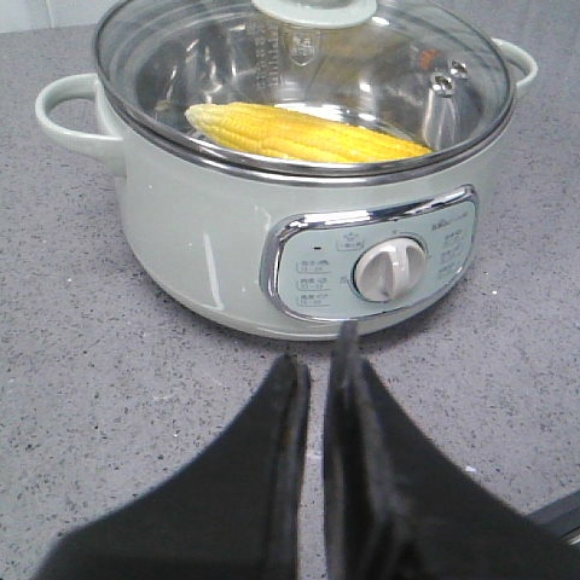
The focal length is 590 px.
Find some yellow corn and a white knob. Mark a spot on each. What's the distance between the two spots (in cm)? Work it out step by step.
Yellow corn: at (264, 129), depth ≈ 37.5 cm
White knob: at (390, 268), depth ≈ 28.7 cm
Offset across the image ≈ 11.2 cm
Depth offset = 37.5 - 28.7 = 8.8 cm
Total distance = sqrt(offset across the image^2 + depth offset^2) = sqrt(11.2^2 + 8.8^2) = 14.2 cm
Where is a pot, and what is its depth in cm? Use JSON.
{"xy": [280, 248], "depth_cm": 28.5}
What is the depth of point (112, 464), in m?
0.30
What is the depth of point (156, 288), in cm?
39.2
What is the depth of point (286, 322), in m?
0.32
